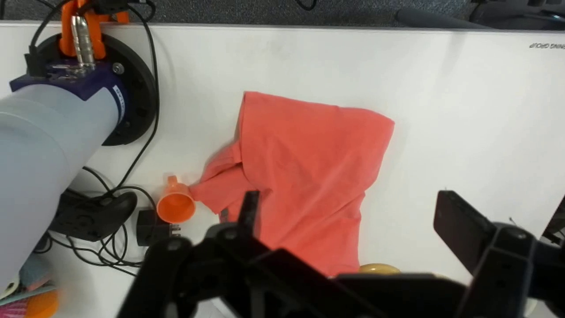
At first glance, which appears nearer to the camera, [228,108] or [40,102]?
[40,102]

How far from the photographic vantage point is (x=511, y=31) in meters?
0.471

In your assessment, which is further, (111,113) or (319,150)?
(319,150)

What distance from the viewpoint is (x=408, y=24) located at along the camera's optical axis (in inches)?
41.45

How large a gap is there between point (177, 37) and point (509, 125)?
542 mm

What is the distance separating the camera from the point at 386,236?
0.649 meters

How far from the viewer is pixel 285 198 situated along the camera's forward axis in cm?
52.8

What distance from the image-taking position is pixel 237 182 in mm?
519

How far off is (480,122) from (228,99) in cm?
41.1

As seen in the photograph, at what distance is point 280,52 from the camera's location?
44.9 cm

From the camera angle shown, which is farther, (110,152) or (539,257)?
(110,152)

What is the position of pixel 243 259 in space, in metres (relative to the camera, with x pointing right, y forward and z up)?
(-0.012, 0.101, -0.031)

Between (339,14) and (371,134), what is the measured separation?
814 mm

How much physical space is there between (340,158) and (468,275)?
0.495m

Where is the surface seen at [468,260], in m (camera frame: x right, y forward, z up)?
(0.075, 0.131, -0.041)

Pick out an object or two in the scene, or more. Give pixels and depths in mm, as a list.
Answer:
- orange cup (176, 209): 523 mm
- controller (90, 216): 496 mm
- sweatshirt (308, 159): 498 mm

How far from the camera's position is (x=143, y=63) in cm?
43.1

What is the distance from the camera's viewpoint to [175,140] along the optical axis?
501 mm
